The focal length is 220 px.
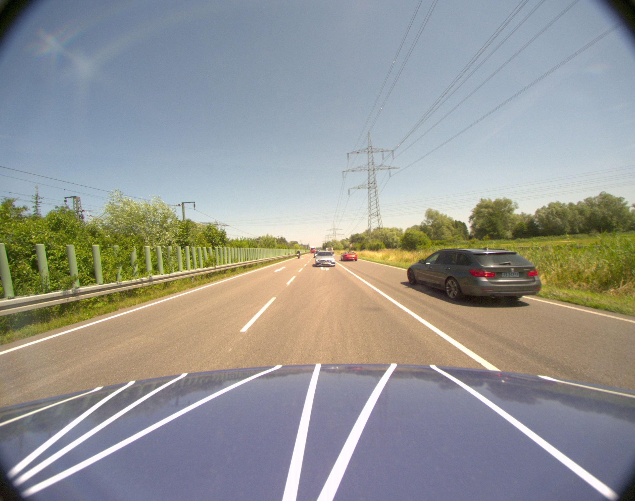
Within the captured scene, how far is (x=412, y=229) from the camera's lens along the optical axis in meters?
39.5

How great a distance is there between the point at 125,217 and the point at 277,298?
1078 centimetres

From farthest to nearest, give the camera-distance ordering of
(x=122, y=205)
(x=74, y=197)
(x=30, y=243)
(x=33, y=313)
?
(x=74, y=197), (x=122, y=205), (x=30, y=243), (x=33, y=313)

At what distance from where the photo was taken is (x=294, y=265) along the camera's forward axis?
77.6 feet

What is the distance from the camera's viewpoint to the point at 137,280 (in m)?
7.85

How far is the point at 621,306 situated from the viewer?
5.55 m

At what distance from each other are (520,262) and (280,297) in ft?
21.9

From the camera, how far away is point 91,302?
6.29 metres

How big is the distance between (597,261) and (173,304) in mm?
14249

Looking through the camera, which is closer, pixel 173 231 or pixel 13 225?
pixel 13 225

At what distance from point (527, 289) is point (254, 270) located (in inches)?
712

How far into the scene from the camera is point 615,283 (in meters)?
6.51

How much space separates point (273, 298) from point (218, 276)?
9.03m

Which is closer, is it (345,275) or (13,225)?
(13,225)

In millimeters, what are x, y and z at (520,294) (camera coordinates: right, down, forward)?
(3792, 771, 4187)

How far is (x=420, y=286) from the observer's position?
9244mm

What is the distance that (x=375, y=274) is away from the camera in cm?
1426

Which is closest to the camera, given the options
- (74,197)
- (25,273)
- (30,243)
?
(25,273)

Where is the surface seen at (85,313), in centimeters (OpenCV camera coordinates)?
(-692, 179, 662)

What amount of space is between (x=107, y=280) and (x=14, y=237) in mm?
2756

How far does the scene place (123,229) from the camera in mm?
11968

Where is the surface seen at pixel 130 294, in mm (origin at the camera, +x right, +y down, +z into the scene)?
(-6685, 1462, 7939)

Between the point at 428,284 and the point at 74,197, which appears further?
the point at 74,197
